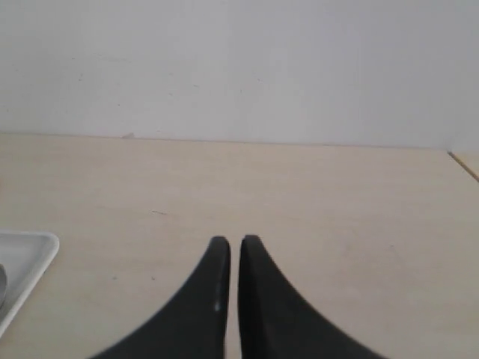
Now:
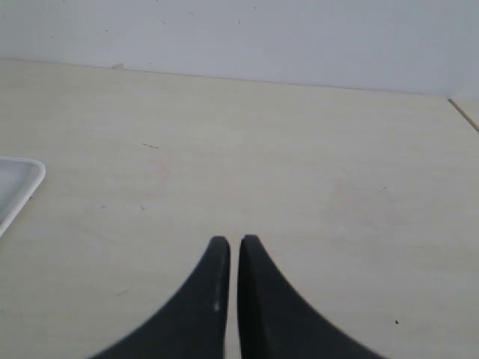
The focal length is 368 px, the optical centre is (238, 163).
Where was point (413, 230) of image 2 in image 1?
[423, 290]
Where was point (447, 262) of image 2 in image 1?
[460, 322]
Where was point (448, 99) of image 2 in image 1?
[448, 151]
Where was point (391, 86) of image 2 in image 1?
[390, 142]
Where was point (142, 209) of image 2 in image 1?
[152, 278]
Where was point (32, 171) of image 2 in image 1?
[46, 244]
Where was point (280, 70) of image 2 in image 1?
[281, 132]
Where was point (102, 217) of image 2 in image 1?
[114, 289]
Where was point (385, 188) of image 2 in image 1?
[392, 247]
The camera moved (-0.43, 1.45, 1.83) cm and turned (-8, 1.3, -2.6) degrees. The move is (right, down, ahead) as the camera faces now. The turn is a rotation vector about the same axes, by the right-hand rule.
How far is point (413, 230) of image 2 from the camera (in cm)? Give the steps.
Match in image 1: (423, 290)
Lens distortion: small
With the camera's turn undone = (423, 290) rotated by (8, -1.3, 2.6) degrees = (401, 241)
Shift in x = 401 - 413 = -12 px
Pixels from centre = 401 - 238 = 163 px
Depth = (focal length × move right - pixels from centre × move ahead) / shift = (368 × (-0.43) - 163 × 1.83) / (-12) = (-158.24 - 298.29) / (-12) = -456.53 / (-12) = 38.0 cm
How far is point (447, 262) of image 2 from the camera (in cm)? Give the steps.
Match in image 1: (460, 322)
Lens distortion: small
With the camera's turn undone = (460, 322) rotated by (8, -1.3, 2.6) degrees = (432, 271)
Shift in x = 432 - 447 = -15 px
Pixels from centre = 432 - 238 = 194 px
Depth = (focal length × move right - pixels from centre × move ahead) / shift = (368 × (-0.43) - 194 × 1.83) / (-15) = (-158.24 - 355.02) / (-15) = -513.26 / (-15) = 34.2 cm
